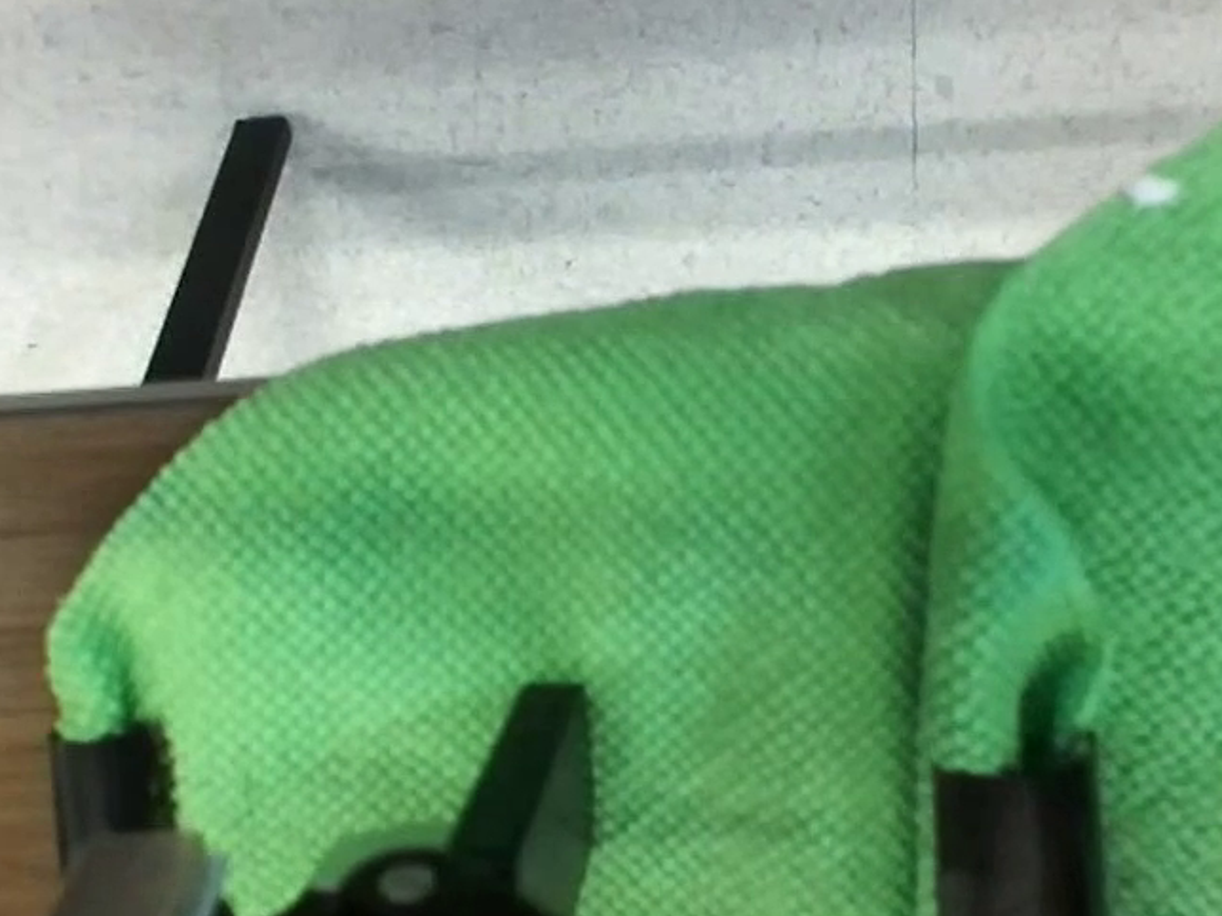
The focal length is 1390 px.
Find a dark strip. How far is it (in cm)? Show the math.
Position in the image: (1019, 890)
Endpoints: (935, 894), (1098, 886)
Size in the image = sqrt((1098 - 935)**2 + (894 - 886)**2) = 163 px
Physical size ~ 1.7 cm
Depth = focal length * physical size / size in the image = 1390 * 1.7 / 163 = 14.5 cm
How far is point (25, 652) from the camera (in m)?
0.169
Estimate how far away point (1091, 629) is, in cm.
14.4
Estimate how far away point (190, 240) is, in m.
0.905
